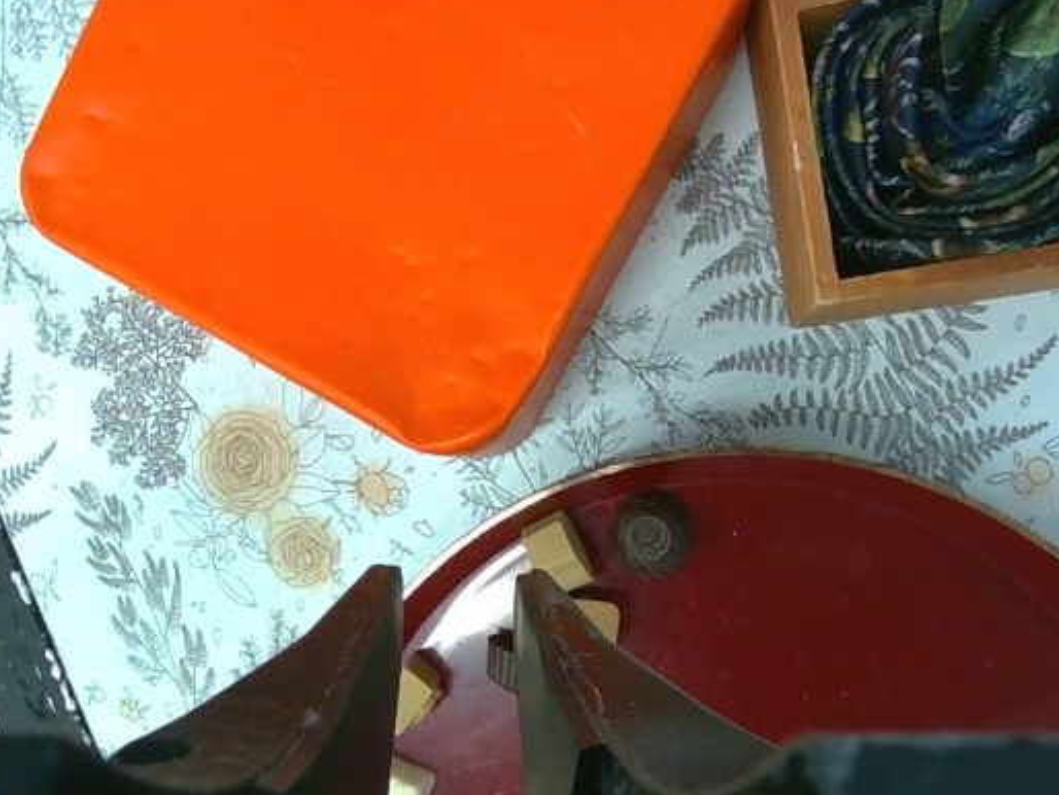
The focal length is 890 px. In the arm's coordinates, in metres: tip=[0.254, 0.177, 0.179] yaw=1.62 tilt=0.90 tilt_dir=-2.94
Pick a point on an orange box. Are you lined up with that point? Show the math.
Orange box: pixel (353, 159)
Spot straight below the gripper: (549, 539)
Offset right in the image ~ -0.054 m
Offset up in the image ~ 0.117 m
Image right, in the arm's axes = (cos(yaw), sin(yaw)) = (cos(1.62), sin(1.62)) = (-0.049, 0.999)
Image up, in the arm's axes = (-sin(yaw), cos(yaw)) = (-0.999, -0.049)
Move = offset right * image right + offset up * image up = -0.054 * (-0.049, 0.999) + 0.117 * (-0.999, -0.049) = (-0.114, -0.060) m
Goal = tip + move = (0.254, 0.177) + (-0.114, -0.060) = (0.140, 0.117) m
Length of the move = sqrt((-0.114)**2 + (-0.060)**2) = 0.129 m
Lined up (within 0.02 m)? 0.129 >= 0.02, so no
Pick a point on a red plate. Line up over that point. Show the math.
Red plate: pixel (862, 608)
Spot straight below the gripper: (549, 539)
Offset right in the image ~ 0.102 m
Offset up in the image ~ -0.024 m
Image right, in the arm's axes = (cos(yaw), sin(yaw)) = (cos(1.62), sin(1.62)) = (-0.049, 0.999)
Image up, in the arm's axes = (-sin(yaw), cos(yaw)) = (-0.999, -0.049)
Move = offset right * image right + offset up * image up = 0.102 * (-0.049, 0.999) + (-0.024) * (-0.999, -0.049) = (0.019, 0.103) m
Goal = tip + move = (0.254, 0.177) + (0.019, 0.103) = (0.273, 0.280) m
Length of the move = sqrt(0.019**2 + 0.103**2) = 0.105 m
Lined up before the move (within 0.02 m)? 0.105 >= 0.02, so no
